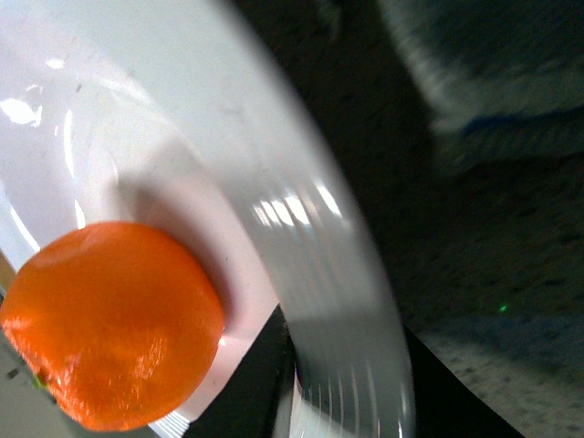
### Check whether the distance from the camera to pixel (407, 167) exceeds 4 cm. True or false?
True

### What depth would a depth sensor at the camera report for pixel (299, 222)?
Pixel (299, 222) sits about 6.4 cm away.

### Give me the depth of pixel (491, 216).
Close to 7.8 cm.

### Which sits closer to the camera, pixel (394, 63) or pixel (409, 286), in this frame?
Closer: pixel (394, 63)

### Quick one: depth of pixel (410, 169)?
The depth is 8.3 cm.

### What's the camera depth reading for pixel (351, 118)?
Depth: 8.3 cm.

